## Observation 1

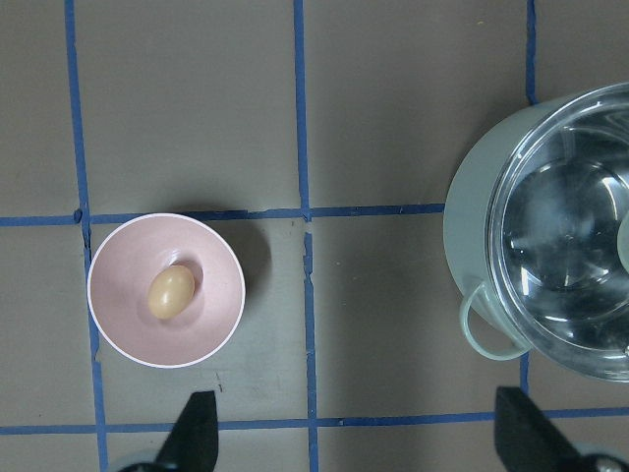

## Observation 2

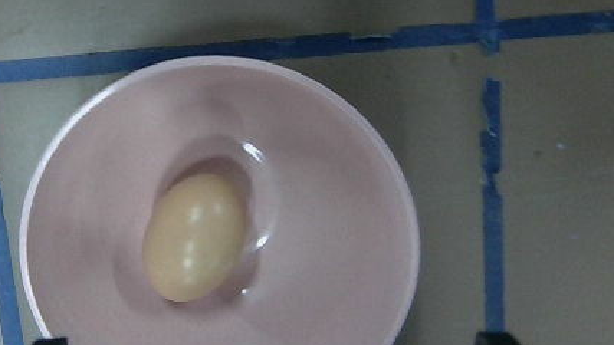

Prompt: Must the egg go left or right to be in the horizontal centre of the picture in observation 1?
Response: Right.

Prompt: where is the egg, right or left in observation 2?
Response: Left.

